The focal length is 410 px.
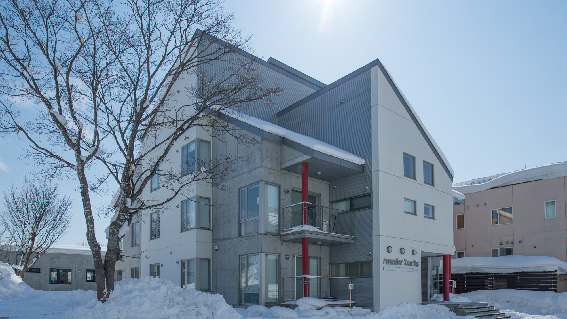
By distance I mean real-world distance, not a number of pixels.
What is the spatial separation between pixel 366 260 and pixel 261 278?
12.9 ft

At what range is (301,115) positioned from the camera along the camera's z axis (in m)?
20.0

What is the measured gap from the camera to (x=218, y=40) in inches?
527

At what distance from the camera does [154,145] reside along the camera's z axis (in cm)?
2219

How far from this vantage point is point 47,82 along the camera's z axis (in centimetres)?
1209

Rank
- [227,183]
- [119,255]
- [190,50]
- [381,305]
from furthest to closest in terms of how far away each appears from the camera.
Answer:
[190,50], [227,183], [381,305], [119,255]

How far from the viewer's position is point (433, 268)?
21.6 m

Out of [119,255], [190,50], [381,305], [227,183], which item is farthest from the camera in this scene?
[190,50]

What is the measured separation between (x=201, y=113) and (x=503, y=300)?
18.3 metres

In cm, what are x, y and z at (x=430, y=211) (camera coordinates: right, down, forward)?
(651, 228, 1831)

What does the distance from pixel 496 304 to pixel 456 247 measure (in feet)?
25.6

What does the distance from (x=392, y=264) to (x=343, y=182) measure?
3777mm

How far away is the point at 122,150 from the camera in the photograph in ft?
40.6

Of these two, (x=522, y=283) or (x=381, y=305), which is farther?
(x=522, y=283)

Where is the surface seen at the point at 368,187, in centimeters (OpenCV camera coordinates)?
(327, 107, 1589)

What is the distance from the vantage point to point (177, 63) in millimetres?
18906

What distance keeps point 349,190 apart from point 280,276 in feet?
14.4

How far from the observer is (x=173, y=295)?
11.2m

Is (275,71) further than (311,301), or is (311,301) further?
(275,71)

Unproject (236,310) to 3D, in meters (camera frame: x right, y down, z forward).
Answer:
(-1.51, 4.87, 13.33)

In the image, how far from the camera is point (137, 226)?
24125mm

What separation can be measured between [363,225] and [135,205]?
823 cm

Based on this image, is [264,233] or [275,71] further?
[275,71]
